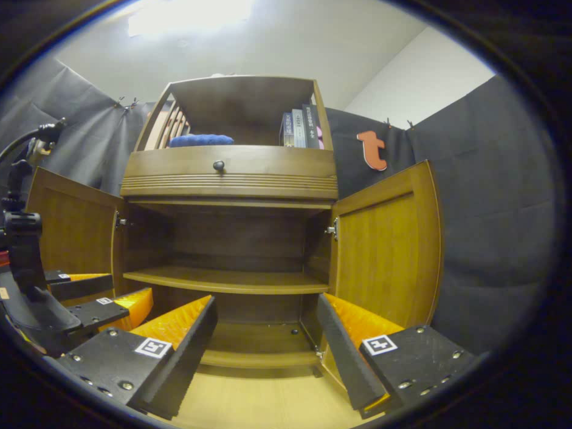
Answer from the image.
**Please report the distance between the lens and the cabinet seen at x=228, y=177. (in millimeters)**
I'd estimate 439 millimeters.

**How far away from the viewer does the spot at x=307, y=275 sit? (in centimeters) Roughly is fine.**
It's 66 centimeters away.

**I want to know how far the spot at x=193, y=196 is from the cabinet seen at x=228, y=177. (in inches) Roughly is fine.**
About 4 inches apart.

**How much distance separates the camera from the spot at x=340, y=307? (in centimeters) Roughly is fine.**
The depth is 13 centimeters.

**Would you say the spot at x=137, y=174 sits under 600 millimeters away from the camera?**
yes

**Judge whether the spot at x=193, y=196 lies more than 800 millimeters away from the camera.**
no

